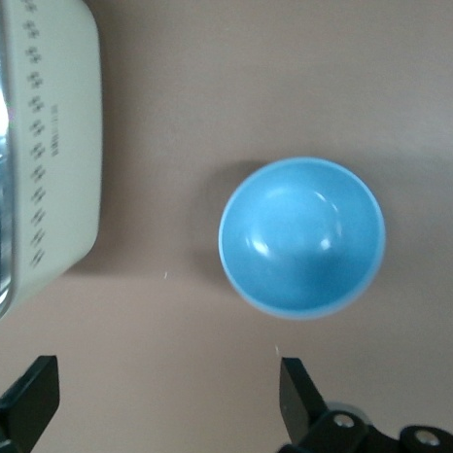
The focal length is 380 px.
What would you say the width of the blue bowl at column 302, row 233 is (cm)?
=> 13.7 cm
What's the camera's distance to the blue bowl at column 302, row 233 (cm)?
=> 35.0 cm
